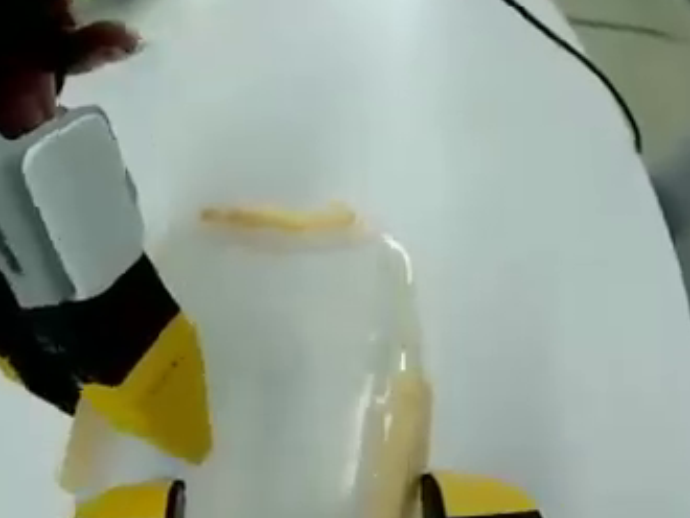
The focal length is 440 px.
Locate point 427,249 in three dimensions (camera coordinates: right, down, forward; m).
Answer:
(0.043, -0.005, 0.231)

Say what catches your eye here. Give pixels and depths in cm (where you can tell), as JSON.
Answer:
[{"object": "yellow latch", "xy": [277, 218], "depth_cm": 25.2}, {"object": "clear plastic container", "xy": [293, 399]}, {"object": "white table", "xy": [502, 191], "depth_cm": 24.3}]

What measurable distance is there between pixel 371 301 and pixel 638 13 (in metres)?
2.580

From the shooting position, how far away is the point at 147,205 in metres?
0.278

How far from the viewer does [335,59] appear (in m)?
0.330

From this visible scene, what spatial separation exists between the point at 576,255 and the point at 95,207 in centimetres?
22.4

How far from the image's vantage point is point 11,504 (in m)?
0.179

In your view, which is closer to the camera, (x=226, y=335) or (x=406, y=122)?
(x=226, y=335)

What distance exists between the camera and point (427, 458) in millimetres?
177

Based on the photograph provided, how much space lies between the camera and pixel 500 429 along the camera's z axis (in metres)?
0.179

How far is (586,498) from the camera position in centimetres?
15.5

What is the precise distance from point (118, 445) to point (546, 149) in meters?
0.303

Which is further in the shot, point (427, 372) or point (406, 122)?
point (406, 122)

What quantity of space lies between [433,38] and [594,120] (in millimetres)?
146

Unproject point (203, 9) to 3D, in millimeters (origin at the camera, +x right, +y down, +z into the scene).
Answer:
(-153, -286, 429)

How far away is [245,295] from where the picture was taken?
23.2 cm

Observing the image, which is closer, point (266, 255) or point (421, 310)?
point (421, 310)

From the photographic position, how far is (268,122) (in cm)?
30.0
